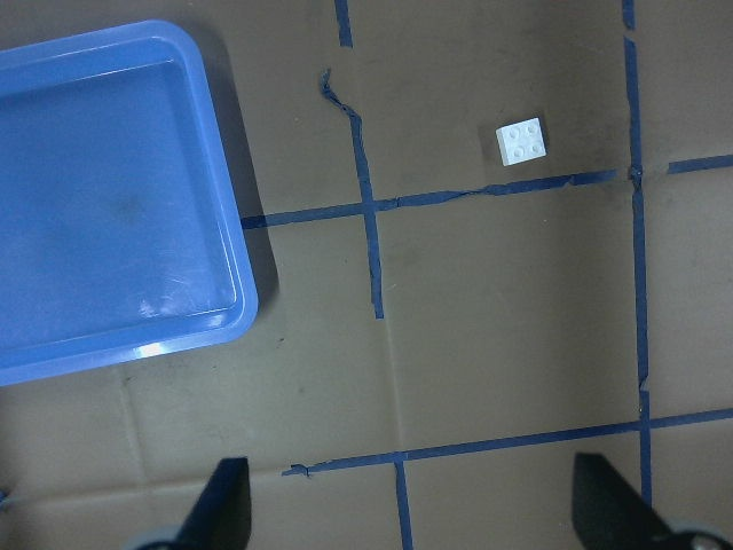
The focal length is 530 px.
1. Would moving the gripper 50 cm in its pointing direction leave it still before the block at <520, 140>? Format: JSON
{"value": false}
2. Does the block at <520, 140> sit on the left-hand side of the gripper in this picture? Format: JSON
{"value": false}
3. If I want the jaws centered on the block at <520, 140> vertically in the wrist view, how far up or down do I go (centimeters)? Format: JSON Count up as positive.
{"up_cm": 14.3}
